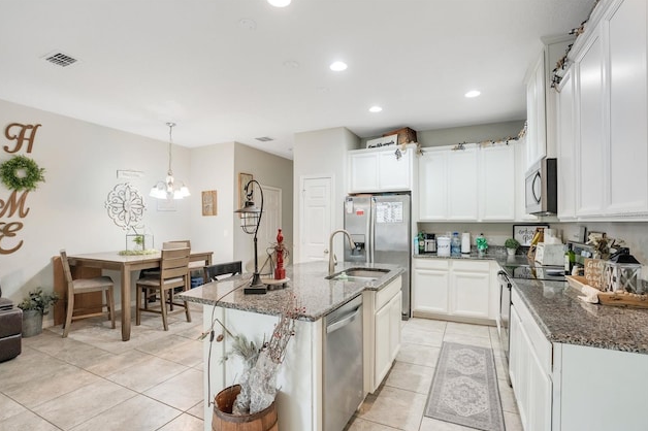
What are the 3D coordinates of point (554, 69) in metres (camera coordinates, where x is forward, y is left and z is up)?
(2.31, -1.68, 1.06)

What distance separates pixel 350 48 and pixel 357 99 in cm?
107

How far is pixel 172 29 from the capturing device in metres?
2.27

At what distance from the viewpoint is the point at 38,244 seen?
12.9 feet

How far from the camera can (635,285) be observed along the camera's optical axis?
1.64 metres

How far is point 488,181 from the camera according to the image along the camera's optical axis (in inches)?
166

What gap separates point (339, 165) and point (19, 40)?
345 centimetres

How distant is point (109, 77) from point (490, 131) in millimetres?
4630

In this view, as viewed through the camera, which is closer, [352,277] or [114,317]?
[352,277]

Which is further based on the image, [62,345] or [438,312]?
[438,312]

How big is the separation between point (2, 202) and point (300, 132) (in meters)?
3.77

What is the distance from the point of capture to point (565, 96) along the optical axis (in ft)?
6.93

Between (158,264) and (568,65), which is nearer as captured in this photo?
(568,65)

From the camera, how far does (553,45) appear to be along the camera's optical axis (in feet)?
7.73

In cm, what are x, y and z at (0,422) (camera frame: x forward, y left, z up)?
(212, 216, -138)

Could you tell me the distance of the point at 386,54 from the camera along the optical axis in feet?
8.61

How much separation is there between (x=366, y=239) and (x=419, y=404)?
7.65ft

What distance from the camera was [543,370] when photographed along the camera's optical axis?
1.39 metres

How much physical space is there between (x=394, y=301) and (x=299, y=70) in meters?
2.24

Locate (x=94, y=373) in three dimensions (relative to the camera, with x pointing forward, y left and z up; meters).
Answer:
(2.79, 2.02, -1.40)

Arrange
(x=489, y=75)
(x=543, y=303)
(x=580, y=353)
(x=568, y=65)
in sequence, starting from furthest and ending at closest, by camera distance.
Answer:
(x=489, y=75), (x=568, y=65), (x=543, y=303), (x=580, y=353)

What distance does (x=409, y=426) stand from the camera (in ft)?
6.79

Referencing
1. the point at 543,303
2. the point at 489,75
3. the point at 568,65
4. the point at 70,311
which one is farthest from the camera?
the point at 70,311
